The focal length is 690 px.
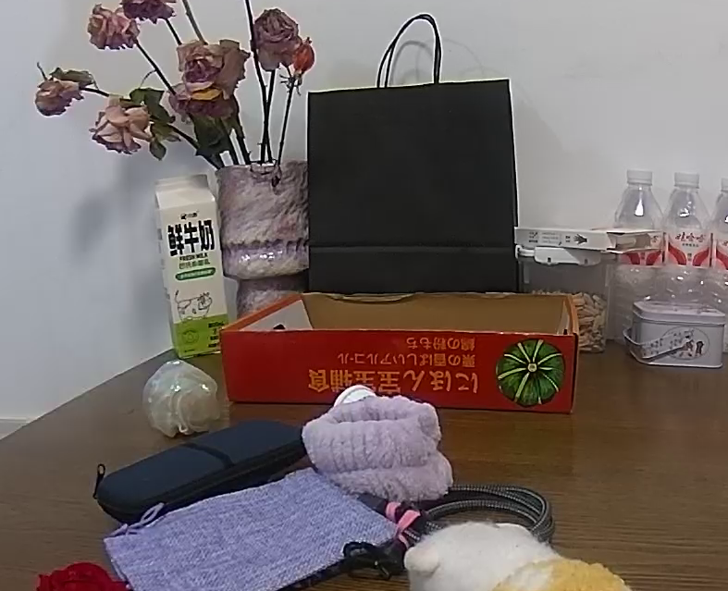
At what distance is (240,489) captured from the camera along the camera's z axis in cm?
41.0

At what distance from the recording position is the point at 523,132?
880 millimetres

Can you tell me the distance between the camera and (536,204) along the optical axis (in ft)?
2.914

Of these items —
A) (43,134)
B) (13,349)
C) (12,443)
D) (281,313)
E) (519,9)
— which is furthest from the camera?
(13,349)

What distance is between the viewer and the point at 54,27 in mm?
1038

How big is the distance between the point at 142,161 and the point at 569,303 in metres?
0.684

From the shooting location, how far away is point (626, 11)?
0.814 metres

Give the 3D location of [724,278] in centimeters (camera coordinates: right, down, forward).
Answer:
(44.4, -4.2, 78.0)

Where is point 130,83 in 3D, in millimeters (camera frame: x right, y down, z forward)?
(-361, -352, 1017)

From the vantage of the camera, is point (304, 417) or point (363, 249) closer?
point (304, 417)

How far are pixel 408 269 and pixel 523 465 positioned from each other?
39.7 centimetres

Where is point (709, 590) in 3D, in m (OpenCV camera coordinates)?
(0.177, 0.141, 0.294)

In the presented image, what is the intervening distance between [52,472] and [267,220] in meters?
0.442

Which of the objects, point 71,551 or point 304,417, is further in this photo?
point 304,417

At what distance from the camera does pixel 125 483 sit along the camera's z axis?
15.53 inches

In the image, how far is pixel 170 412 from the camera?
1.798 ft

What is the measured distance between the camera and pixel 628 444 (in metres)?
0.499

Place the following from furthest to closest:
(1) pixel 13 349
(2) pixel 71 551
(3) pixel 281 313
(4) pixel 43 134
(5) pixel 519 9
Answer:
(1) pixel 13 349, (4) pixel 43 134, (5) pixel 519 9, (3) pixel 281 313, (2) pixel 71 551

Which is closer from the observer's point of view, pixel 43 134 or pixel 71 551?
pixel 71 551

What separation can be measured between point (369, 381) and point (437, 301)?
0.228 m

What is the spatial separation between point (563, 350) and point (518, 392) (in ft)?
0.178

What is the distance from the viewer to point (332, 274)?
2.809 ft

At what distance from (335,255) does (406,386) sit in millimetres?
290
